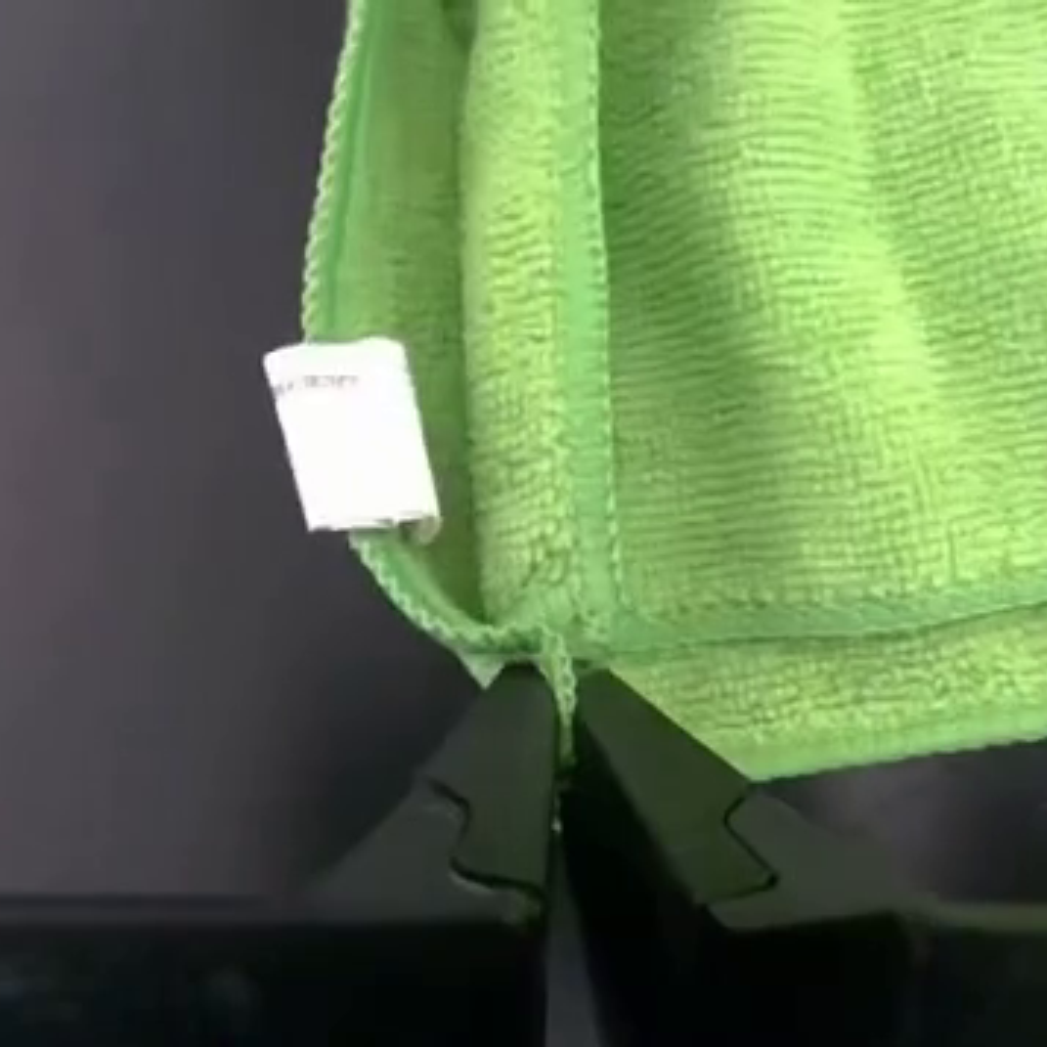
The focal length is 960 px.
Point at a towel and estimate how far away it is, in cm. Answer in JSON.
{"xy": [890, 291], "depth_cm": 12.0}
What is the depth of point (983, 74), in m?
0.122
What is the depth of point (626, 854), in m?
0.076
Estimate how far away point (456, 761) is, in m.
0.078
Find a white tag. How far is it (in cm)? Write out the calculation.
Pixel: (341, 382)
Endpoints: (332, 344), (371, 527)
Size in the image = √((371 - 332)² + (527 - 344)²) = 187 px
Actual size ≈ 2.3 cm
Depth = focal length · actual size / size in the image = 960 · 2.3 / 187 = 11.8 cm
